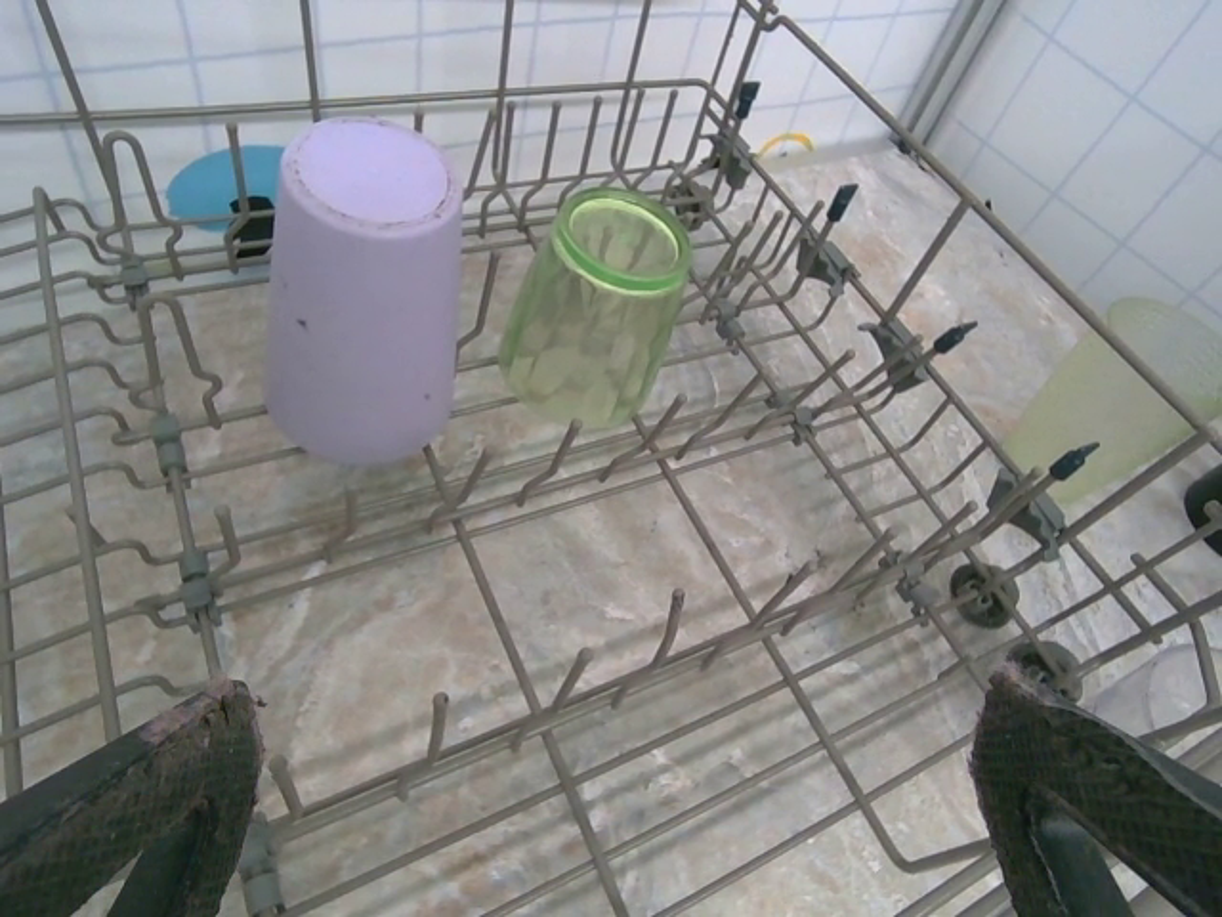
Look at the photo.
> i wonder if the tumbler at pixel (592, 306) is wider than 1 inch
Yes
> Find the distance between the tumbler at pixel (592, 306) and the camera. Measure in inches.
The camera is 12.6 inches from the tumbler at pixel (592, 306).
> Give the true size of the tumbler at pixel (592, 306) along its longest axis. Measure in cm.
11.5 centimeters end to end.
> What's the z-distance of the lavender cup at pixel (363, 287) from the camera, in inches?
Approximately 10.3 inches.
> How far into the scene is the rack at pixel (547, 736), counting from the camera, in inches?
11.6 inches or so.
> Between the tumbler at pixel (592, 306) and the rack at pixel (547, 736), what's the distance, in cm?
Straight line: 17.7 centimeters.
